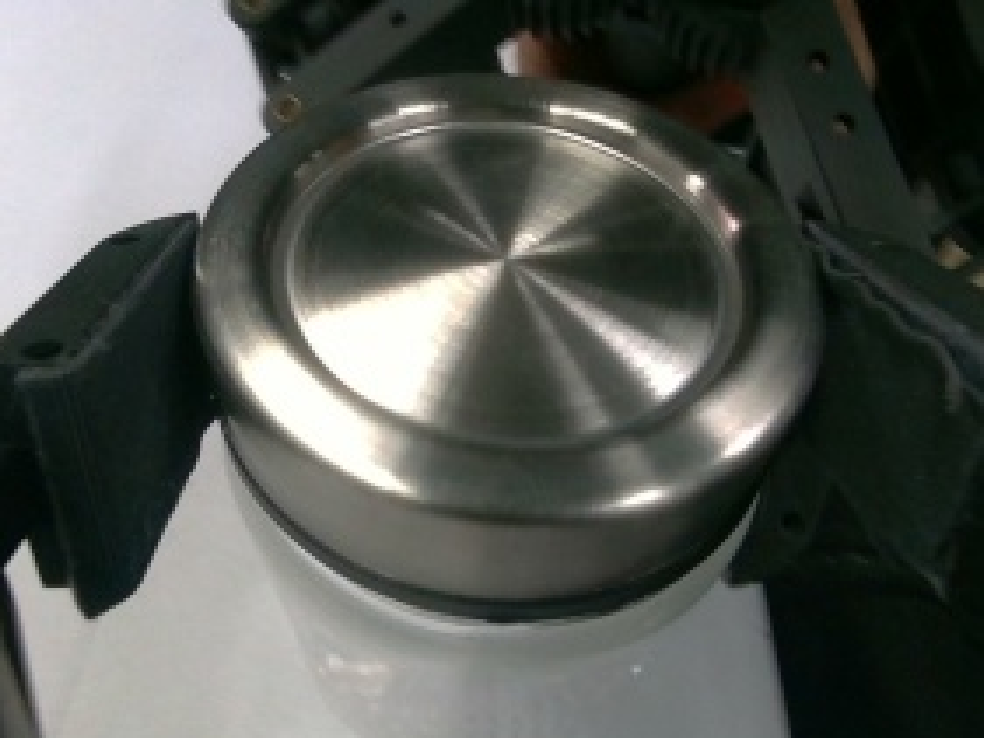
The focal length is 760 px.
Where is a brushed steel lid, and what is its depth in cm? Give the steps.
Location: (506, 313)
Edges: (208, 346), (817, 346)
Span in pixels = 817 - 208 = 609 px
Physical span ~ 6.7 cm
Depth = focal length * physical span / span in pixels = 760 * 6.7 / 609 = 8.4 cm
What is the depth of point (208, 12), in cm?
43.2
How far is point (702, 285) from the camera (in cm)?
8.9
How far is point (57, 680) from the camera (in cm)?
21.0
